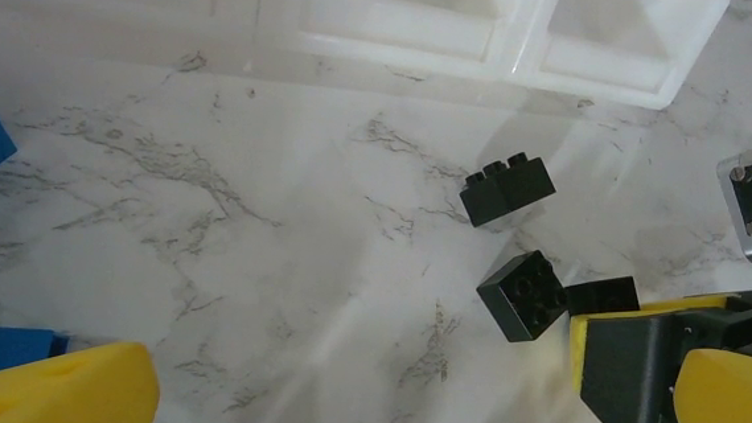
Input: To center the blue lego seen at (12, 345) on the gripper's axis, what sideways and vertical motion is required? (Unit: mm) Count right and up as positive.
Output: -113, -31
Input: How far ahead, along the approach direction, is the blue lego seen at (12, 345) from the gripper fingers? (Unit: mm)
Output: 36
